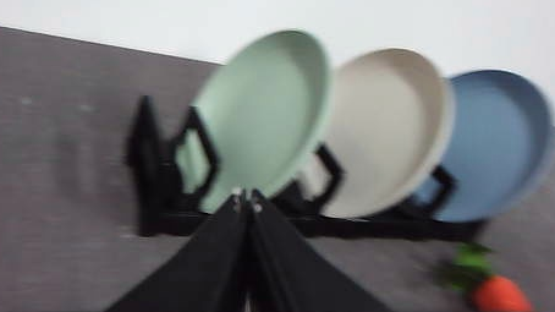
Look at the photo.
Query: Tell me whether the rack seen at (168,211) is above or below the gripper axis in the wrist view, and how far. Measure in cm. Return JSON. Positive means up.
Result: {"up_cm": -21.2}
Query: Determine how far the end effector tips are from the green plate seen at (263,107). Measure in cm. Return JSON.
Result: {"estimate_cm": 44.3}
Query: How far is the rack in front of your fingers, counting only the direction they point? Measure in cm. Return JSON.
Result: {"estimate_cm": 33.6}
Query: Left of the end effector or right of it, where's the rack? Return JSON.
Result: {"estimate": "left"}
